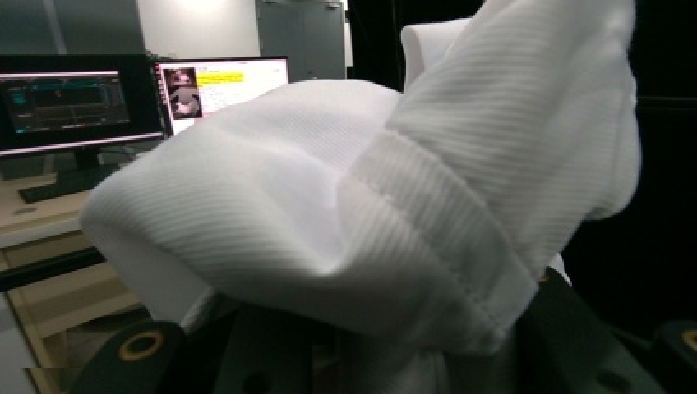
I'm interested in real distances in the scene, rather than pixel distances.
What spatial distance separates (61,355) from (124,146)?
838mm

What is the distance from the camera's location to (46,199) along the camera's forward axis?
4.122 ft

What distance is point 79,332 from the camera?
148.3cm

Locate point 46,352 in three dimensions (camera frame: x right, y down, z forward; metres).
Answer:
(-0.985, 0.506, 1.156)

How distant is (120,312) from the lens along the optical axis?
4.937 feet

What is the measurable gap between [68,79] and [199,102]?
475 mm

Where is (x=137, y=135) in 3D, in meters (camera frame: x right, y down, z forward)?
(-0.909, -0.267, 1.524)

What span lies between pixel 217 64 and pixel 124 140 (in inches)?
20.46

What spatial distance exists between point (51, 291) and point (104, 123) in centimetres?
67.3

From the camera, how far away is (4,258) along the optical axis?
106.5 centimetres

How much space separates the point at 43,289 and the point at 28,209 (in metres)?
0.274

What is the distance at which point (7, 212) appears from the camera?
116.2 centimetres

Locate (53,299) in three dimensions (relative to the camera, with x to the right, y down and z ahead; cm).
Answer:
(-99.2, 34.4, 118.8)

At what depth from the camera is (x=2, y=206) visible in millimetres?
1219

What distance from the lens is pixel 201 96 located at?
63.20 inches

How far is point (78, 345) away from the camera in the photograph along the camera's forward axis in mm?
1424

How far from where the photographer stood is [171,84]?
1531mm

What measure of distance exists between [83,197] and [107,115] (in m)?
0.394
